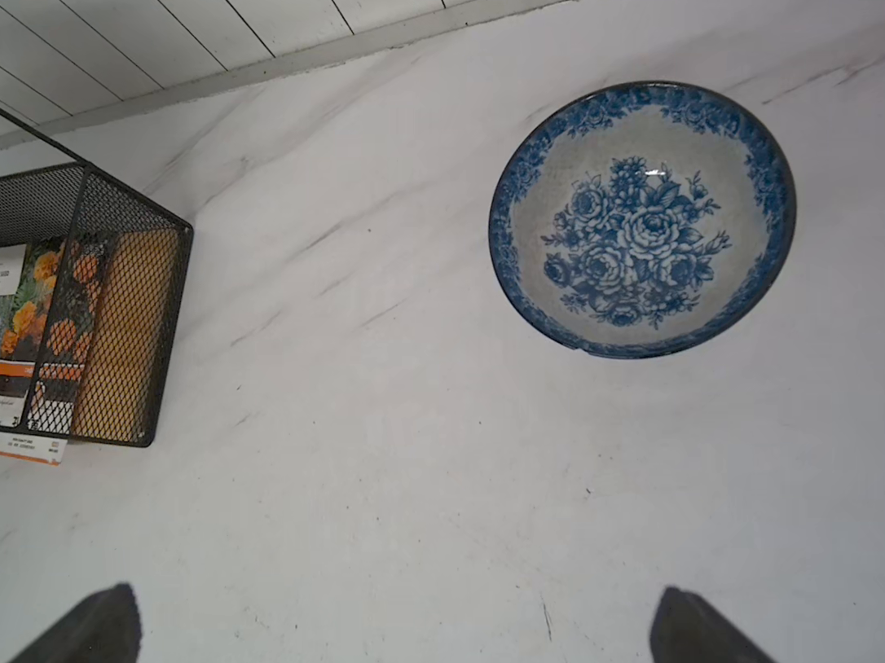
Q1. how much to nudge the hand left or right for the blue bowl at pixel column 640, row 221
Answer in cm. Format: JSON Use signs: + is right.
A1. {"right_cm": 12.0}

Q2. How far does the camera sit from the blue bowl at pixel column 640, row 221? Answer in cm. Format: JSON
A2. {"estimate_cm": 27.7}

